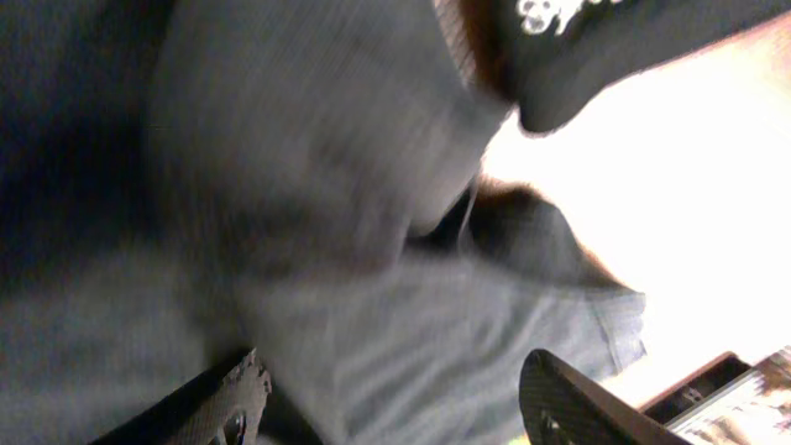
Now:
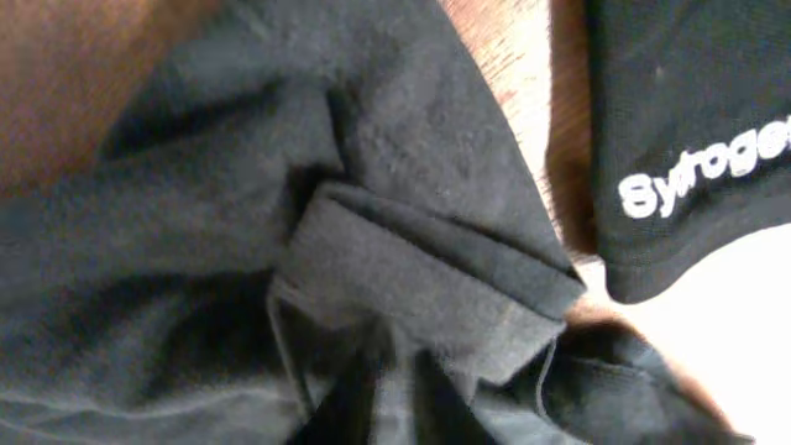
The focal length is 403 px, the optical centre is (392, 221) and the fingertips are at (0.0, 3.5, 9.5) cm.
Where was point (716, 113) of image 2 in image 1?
out of view
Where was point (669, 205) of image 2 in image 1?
[562, 24]
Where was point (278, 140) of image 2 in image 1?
out of view
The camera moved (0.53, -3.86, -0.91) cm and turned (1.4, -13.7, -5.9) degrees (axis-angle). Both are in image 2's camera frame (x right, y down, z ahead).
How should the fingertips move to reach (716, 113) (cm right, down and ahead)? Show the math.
In image 1: out of view, so can't triangulate
Depth by eye ≈ 9.0 cm
Right of the camera = (x − centre x) × depth ÷ focal length = (716 − 392) × 9.0 ÷ 403 = 7.2 cm
Down from the camera = (y − centre y) × depth ÷ focal length = (113 − 221) × 9.0 ÷ 403 = -2.4 cm
From the fingertips = (right, down, depth) − fingertips = (7.2, -2.4, 9.0) − (0.0, 3.5, 9.5) = (7.2, -5.9, -0.5) cm
If I closed now, would that point be between the fingertips? no
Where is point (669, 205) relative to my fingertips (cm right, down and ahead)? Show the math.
In image 1: (562, 24)
Lens distortion: small
With the camera's turn undone = (562, 24) rotated by (-1.4, 13.7, 5.9) degrees = (711, 33)
Disparity in y = 33 − 205 = -172 px
Pixels from centre = 33 − 221 = -188 px
Depth = (focal length × move down − pixels from centre × move ahead) ÷ disparity = (403 × (-3.86) − (-188) × (-0.91)) ÷ (-172) = (-1555.58 − 171.08) ÷ (-172) = -1726.66 ÷ (-172) = 10.0 cm
Right of the camera = (x − centre x) × depth ÷ focal length = (669 − 392) × 10.0 ÷ 403 = 6.9 cm
Down from the camera = (y − centre y) × depth ÷ focal length = (205 − 221) × 10.0 ÷ 403 = -0.4 cm
From the fingertips = (right, down, depth) − fingertips = (6.9, -0.4, 10.0) − (0.0, 3.5, 9.5) = (6.9, -3.9, 0.5) cm
If I closed now, would that point be between the fingertips? no
